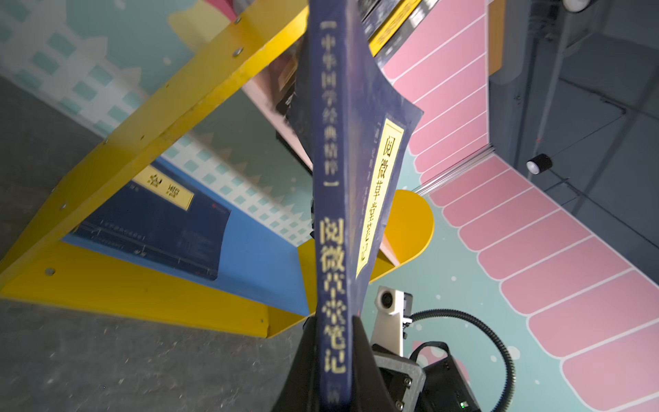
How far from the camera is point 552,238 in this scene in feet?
2.395

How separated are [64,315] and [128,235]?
0.159 m

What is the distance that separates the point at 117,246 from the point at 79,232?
0.037 meters

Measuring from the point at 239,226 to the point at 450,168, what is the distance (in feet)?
2.908

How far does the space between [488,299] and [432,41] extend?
747 millimetres

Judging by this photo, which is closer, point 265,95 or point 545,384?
point 265,95

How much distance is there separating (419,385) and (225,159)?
66.3 cm

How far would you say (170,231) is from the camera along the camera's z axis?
0.344 metres

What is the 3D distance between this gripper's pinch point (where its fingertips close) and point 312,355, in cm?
2.5

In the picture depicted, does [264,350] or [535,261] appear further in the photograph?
[535,261]

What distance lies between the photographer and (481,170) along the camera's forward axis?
37.61 inches

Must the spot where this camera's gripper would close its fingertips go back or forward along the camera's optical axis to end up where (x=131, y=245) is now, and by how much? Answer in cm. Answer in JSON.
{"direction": "forward", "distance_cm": 19.8}

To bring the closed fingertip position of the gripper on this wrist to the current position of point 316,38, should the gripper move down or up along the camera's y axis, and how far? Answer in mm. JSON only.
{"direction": "up", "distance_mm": 87}

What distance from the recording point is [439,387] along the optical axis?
0.939 ft

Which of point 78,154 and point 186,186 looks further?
point 78,154

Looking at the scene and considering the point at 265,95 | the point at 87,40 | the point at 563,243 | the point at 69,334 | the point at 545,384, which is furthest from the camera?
the point at 563,243

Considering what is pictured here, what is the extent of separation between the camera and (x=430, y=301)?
2.652 ft

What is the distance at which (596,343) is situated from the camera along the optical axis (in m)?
0.587

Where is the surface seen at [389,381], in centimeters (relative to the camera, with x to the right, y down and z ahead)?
(6.0, 18.3, 24.7)

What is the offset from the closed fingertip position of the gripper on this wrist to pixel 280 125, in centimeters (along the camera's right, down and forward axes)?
(-5.4, -12.1, 14.0)

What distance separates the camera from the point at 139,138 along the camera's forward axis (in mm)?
246

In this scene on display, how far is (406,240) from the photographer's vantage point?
1.851 feet

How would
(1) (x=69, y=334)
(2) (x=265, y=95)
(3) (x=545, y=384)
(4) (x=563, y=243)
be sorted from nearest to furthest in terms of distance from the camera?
(2) (x=265, y=95) → (1) (x=69, y=334) → (3) (x=545, y=384) → (4) (x=563, y=243)

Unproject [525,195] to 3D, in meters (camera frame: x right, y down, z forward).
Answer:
(0.690, -0.013, 0.828)

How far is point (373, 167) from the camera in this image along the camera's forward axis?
118 millimetres

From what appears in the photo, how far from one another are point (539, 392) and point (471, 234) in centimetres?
43.1

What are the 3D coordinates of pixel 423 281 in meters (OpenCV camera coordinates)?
(0.332, 0.283, 0.850)
